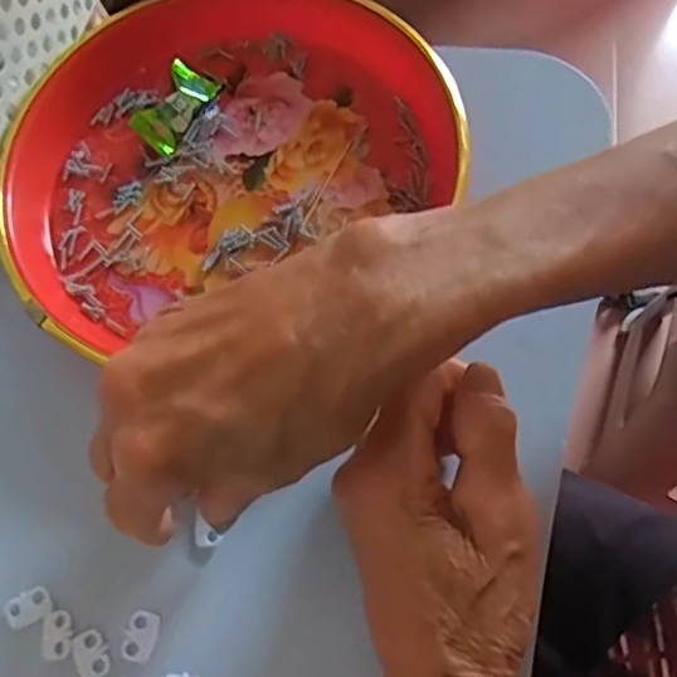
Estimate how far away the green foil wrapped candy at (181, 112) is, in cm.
37.0
